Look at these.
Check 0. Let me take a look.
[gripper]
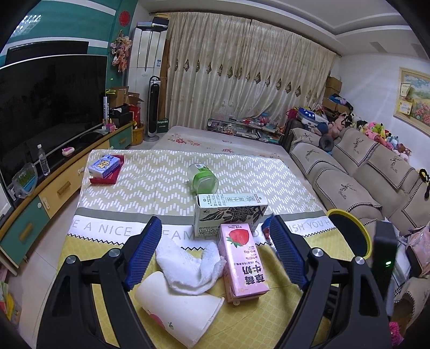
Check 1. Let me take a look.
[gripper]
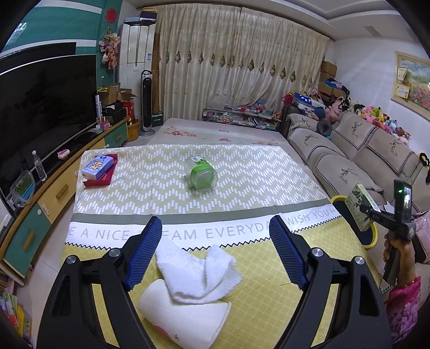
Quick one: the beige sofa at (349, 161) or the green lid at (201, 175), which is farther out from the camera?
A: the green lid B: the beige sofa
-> B
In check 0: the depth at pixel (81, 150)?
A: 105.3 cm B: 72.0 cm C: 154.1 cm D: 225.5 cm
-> A
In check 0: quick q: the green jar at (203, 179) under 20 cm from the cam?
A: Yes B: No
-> B
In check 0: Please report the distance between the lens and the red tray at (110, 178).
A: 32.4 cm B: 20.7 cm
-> A
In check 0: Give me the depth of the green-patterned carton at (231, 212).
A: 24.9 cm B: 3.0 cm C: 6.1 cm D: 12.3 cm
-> A
